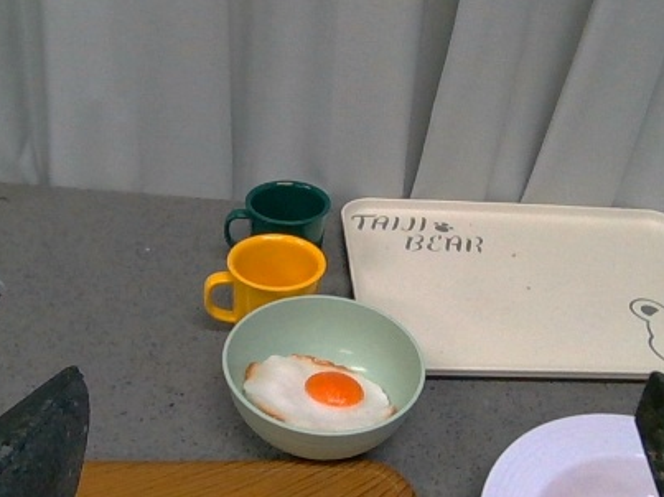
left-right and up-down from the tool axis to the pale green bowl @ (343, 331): right 25 mm / down 218 mm
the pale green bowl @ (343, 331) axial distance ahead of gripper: 325 mm
